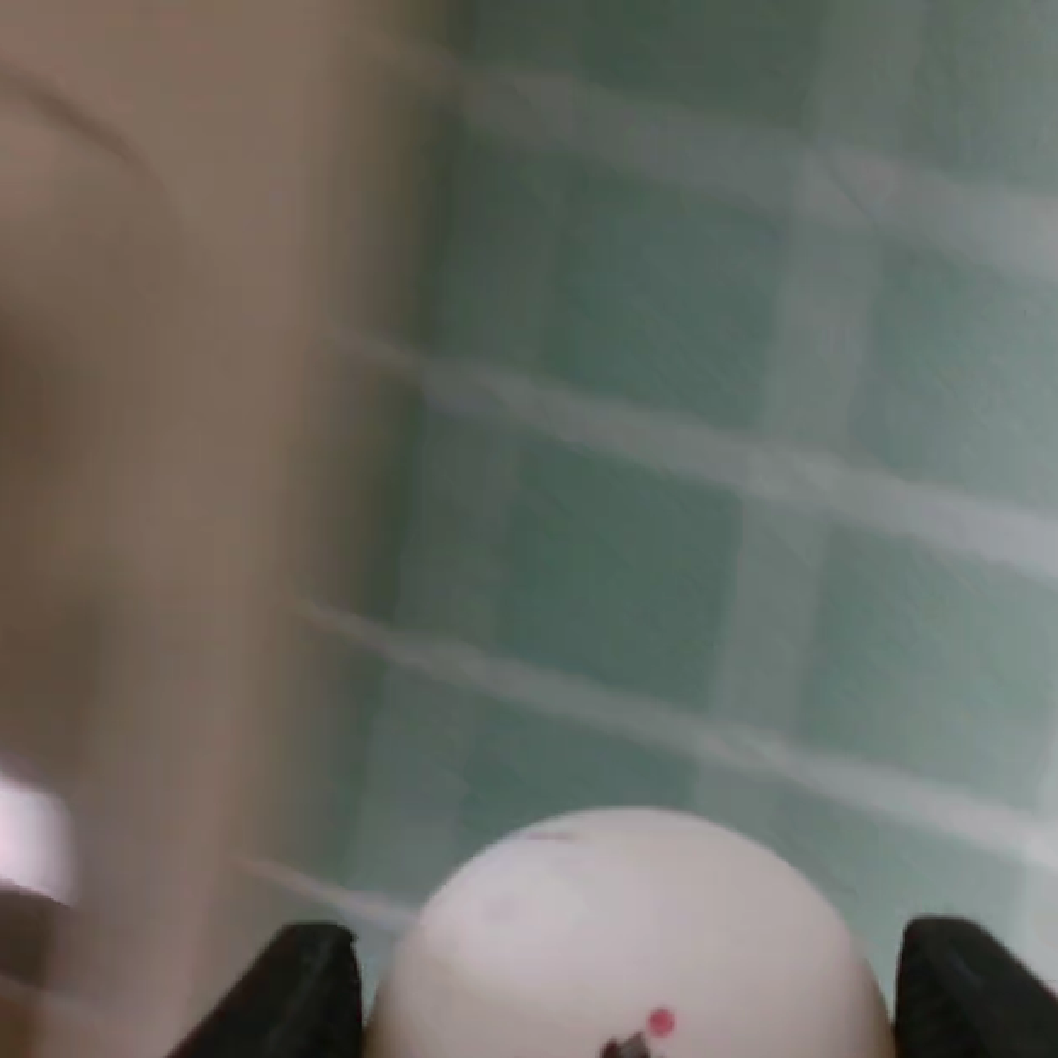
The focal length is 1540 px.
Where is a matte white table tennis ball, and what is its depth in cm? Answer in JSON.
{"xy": [628, 1026], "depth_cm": 10.1}
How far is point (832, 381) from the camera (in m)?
0.198
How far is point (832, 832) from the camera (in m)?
0.206
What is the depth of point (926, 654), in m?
0.202
